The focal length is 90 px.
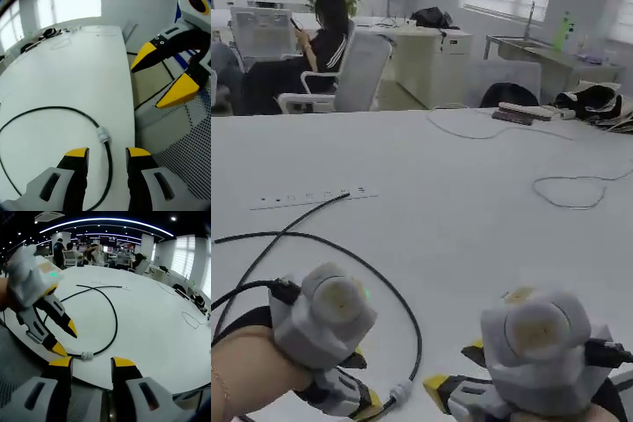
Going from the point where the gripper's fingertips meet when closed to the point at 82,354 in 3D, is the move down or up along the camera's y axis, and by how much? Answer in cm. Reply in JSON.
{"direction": "down", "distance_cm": 3.8}

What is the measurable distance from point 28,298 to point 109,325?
0.281 m

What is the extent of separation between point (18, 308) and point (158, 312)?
55.5 centimetres

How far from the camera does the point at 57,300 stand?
173 mm

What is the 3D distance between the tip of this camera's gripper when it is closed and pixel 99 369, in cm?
11.6

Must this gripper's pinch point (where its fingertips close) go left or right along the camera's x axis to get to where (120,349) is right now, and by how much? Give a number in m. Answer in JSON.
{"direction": "right", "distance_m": 0.060}

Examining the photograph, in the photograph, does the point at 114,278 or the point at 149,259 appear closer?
the point at 114,278

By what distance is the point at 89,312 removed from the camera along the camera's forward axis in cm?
37.7

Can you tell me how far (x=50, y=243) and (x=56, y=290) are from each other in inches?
230.72

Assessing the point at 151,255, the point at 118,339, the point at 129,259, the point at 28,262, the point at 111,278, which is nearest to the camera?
the point at 28,262

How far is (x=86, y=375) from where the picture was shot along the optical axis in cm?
19.5

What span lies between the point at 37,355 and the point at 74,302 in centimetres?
28.7

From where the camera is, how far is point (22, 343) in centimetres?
21.4

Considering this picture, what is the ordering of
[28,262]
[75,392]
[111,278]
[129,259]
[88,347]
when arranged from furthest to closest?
1. [129,259]
2. [111,278]
3. [88,347]
4. [75,392]
5. [28,262]

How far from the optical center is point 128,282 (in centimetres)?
71.4

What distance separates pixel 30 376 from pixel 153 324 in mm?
482

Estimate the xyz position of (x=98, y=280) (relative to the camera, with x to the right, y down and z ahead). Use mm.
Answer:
(-46, -264, 656)

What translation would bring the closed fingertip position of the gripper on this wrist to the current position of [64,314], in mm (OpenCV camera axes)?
(-75, -69, 62)

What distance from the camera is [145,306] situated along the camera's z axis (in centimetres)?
47.4

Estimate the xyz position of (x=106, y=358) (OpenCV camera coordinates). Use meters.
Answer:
(0.006, 0.116, 0.239)

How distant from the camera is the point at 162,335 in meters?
0.331

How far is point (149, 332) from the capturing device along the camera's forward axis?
335mm

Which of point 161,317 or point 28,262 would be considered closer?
point 28,262

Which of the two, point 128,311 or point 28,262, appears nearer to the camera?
point 28,262

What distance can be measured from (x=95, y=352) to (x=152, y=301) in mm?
471

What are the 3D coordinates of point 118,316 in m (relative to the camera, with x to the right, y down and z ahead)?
(0.055, 0.001, 0.380)

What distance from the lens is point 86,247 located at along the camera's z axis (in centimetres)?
275.4
